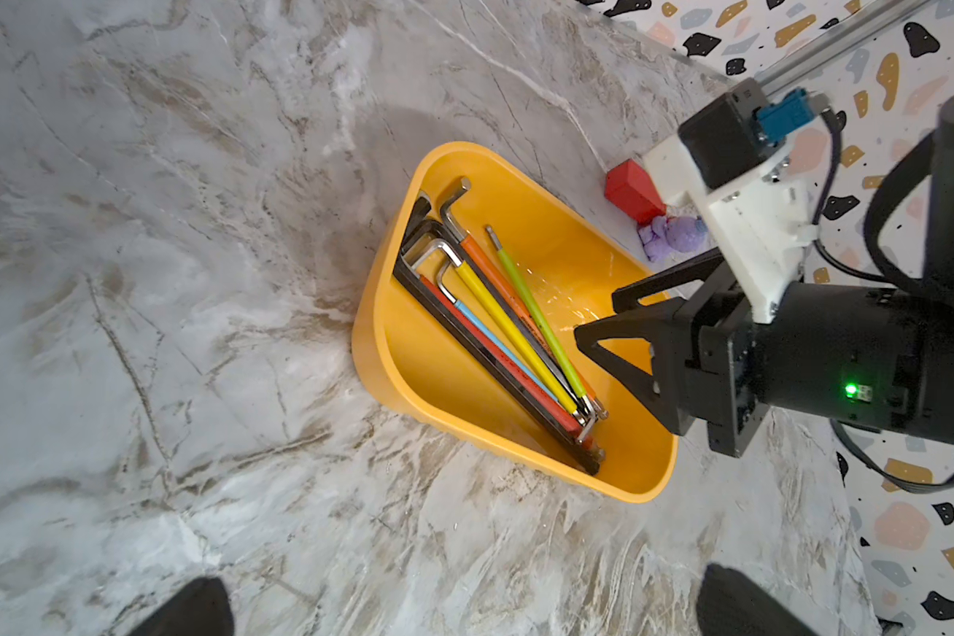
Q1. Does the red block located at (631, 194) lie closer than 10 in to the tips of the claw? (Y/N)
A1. N

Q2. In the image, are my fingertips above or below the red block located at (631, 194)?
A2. below

